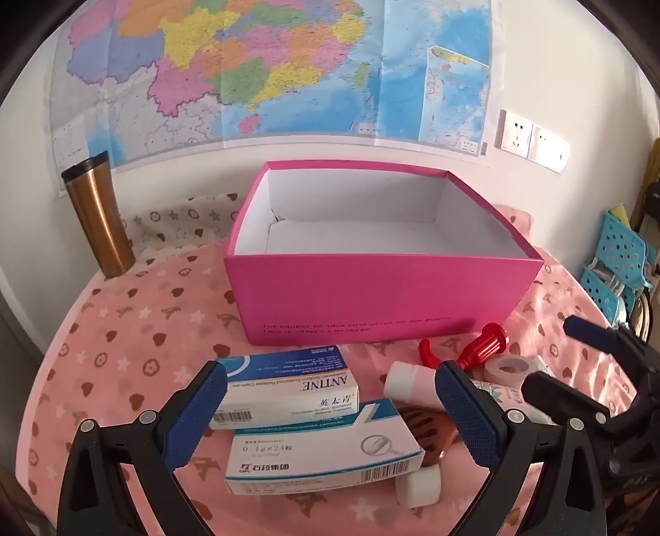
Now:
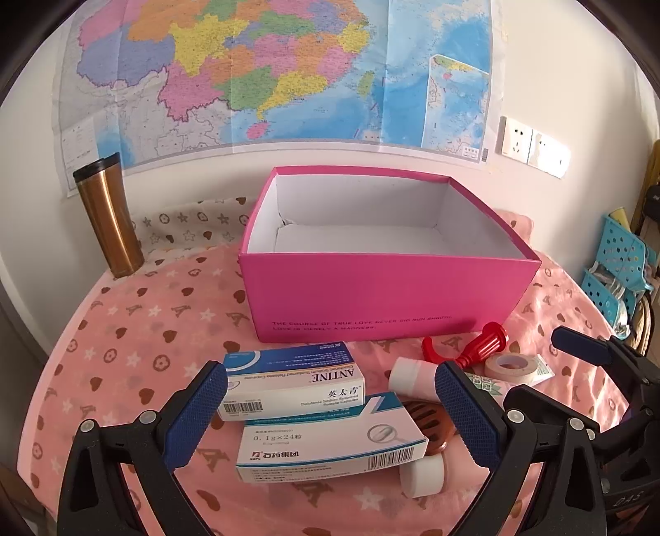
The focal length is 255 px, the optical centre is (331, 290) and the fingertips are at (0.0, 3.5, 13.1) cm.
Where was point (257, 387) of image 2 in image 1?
[246, 395]
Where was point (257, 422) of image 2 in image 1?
[247, 431]
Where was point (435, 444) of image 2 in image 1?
[432, 454]
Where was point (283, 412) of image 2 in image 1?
[273, 422]
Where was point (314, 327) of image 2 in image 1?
[306, 330]
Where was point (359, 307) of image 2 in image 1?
[353, 309]
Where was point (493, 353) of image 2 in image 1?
[493, 355]
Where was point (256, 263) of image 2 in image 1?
[244, 265]
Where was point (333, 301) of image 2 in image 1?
[324, 302]
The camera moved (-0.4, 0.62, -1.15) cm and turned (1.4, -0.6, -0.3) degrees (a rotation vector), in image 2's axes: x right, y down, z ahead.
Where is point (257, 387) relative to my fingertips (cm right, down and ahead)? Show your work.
Match in image 1: (246, 395)
Lens distortion: too large to triangulate
Depth by eye ≈ 16.2 cm
Right of the camera ≈ -5.1 cm
Down from the camera ≈ 6.7 cm
From the fingertips = (right, down, depth) - fingertips = (-5.1, 6.7, 16.2) - (0.0, 3.5, 13.1) = (-5.1, 3.2, 3.1) cm
Would closing now pinch that exact spot? no
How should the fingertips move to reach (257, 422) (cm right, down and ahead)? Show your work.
Match in image 1: (247, 431)
Lens distortion: too large to triangulate
Depth by eye ≈ 15.8 cm
Right of the camera ≈ -5.2 cm
Down from the camera ≈ 9.4 cm
From the fingertips = (right, down, depth) - fingertips = (-5.2, 9.4, 15.8) - (0.0, 3.5, 13.1) = (-5.2, 5.9, 2.7) cm
Would closing now pinch that exact spot? no
